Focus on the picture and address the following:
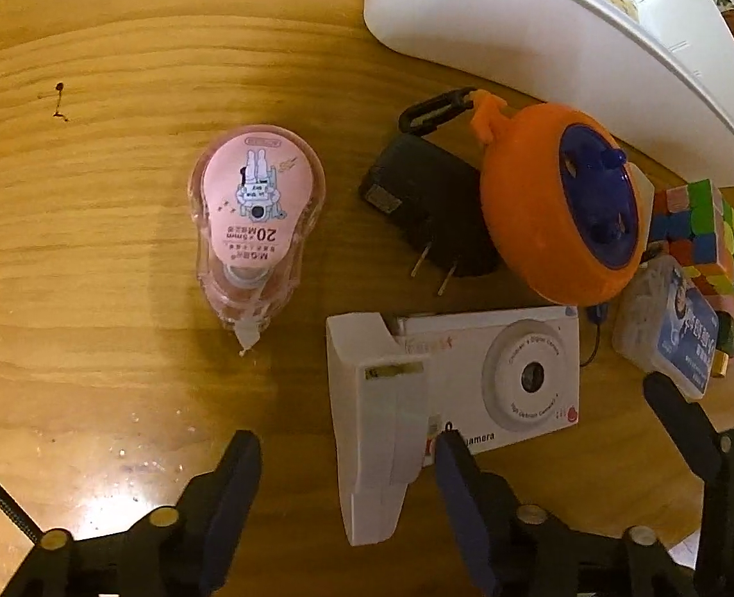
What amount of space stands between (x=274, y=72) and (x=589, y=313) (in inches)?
7.47

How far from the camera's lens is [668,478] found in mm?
214

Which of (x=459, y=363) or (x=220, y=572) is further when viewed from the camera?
(x=459, y=363)

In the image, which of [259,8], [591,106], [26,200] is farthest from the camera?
[591,106]

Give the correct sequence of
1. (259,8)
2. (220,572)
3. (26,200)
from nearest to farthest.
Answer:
(220,572)
(26,200)
(259,8)

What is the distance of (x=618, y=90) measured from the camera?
0.477ft

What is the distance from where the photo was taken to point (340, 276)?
149 mm

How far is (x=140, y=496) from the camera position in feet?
0.404

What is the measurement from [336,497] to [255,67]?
0.602ft

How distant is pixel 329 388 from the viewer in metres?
0.140

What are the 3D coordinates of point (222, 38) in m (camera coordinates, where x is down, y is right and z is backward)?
(-0.118, -0.061, -0.140)

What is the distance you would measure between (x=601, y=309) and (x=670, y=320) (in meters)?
0.042

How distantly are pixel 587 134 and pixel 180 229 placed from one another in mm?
153

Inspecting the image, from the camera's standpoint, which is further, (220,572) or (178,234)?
(178,234)

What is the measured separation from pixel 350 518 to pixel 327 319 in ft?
0.227

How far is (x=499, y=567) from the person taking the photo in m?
0.062

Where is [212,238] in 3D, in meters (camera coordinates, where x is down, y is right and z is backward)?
(-0.020, -0.050, -0.121)

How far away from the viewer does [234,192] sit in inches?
4.83

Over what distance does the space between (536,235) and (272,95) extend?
115mm

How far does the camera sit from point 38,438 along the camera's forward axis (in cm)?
11.1

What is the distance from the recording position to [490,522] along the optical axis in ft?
0.236

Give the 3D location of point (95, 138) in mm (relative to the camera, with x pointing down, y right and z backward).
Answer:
(-69, -109, -124)

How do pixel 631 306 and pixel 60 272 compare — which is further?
pixel 631 306
